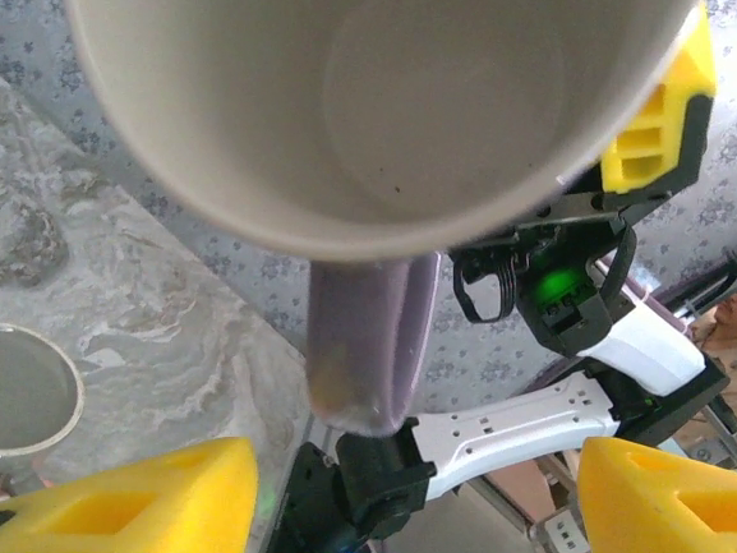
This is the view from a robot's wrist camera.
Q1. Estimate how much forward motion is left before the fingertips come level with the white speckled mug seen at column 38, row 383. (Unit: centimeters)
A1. About 13.2 centimeters

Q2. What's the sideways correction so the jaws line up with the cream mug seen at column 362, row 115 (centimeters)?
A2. 1.7 centimeters to the left

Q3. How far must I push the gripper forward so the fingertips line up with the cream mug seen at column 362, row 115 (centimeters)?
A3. About 9.1 centimeters

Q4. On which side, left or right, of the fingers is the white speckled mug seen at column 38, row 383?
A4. Left

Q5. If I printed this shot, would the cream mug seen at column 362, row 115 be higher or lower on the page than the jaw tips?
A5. Higher

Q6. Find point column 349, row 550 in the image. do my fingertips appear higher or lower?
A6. Higher

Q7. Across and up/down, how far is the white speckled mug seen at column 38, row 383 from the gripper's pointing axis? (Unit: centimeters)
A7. 19.1 centimeters to the left; 8.6 centimeters down

